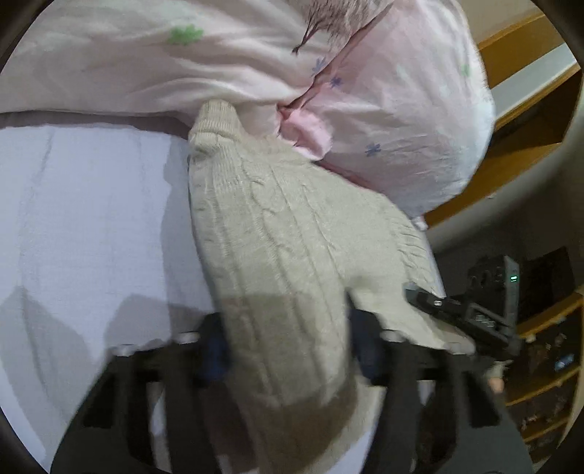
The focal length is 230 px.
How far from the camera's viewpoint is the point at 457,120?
239 millimetres

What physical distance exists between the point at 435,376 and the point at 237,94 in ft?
0.721

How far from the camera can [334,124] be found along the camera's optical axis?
243 mm

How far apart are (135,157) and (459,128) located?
0.413 meters

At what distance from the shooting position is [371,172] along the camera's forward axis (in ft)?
1.074

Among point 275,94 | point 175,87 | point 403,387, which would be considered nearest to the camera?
point 403,387

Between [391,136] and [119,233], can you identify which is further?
[391,136]

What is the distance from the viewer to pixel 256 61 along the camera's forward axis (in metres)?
0.142

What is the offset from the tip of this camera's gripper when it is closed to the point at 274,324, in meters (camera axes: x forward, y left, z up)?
(-0.035, 0.008, -0.004)

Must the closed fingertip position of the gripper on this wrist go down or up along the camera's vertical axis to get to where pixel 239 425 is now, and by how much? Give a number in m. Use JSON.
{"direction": "down", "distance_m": 0.072}

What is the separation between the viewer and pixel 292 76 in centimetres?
17.7

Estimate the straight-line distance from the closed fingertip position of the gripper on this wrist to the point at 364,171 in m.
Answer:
0.263

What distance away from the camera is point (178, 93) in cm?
13.3

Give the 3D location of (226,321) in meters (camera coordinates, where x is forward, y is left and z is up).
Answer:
(0.099, 0.032, -0.039)

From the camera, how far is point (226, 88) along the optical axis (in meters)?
0.145

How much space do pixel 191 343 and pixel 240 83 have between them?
18.4cm

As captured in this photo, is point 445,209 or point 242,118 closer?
point 242,118

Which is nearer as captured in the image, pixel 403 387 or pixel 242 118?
pixel 403 387

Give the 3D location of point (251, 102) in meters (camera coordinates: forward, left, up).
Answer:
(0.167, 0.037, 0.119)

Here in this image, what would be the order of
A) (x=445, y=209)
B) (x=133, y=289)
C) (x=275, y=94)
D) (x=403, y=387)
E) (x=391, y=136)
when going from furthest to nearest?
(x=445, y=209) → (x=391, y=136) → (x=275, y=94) → (x=133, y=289) → (x=403, y=387)

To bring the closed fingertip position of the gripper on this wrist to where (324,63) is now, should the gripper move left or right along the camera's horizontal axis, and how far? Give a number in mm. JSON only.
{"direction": "right", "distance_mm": 34}

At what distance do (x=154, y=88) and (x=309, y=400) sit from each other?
223mm

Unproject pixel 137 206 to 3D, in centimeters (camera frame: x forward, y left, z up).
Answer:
(11.2, 9.5, 2.0)

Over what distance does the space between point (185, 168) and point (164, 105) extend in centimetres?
6.3

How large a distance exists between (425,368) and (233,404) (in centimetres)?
10.1

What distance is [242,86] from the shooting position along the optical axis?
0.494ft

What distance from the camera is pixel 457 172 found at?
0.332 metres
